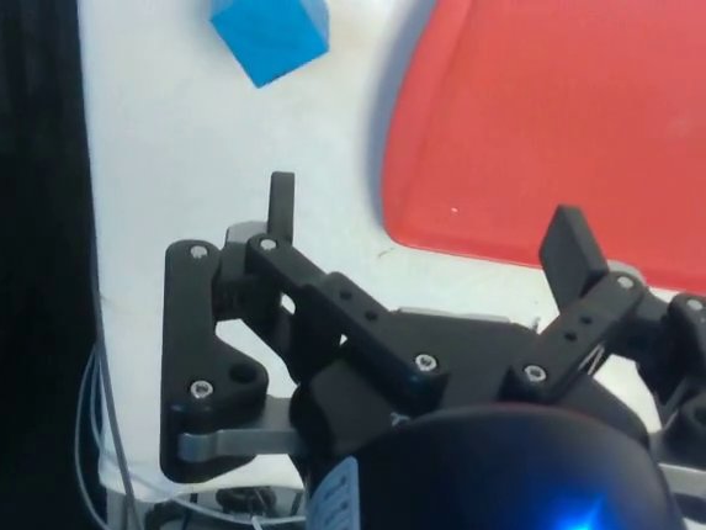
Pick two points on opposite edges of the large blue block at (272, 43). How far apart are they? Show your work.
Real size ≈ 5.8 cm
Opposite edges: (226, 43), (329, 43)
Apparent size = 329 − 226 = 103 px
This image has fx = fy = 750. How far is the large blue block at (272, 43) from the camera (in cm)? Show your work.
Depth = focal length × real size / apparent size = 750 × 5.8 / 103 = 42.2 cm
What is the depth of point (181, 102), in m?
0.506
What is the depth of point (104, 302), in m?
0.648
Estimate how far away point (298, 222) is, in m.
0.578
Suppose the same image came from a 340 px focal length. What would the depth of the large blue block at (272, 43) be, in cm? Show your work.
Depth = focal length × real size / apparent size = 340 × 5.8 / 103 = 19.1 cm
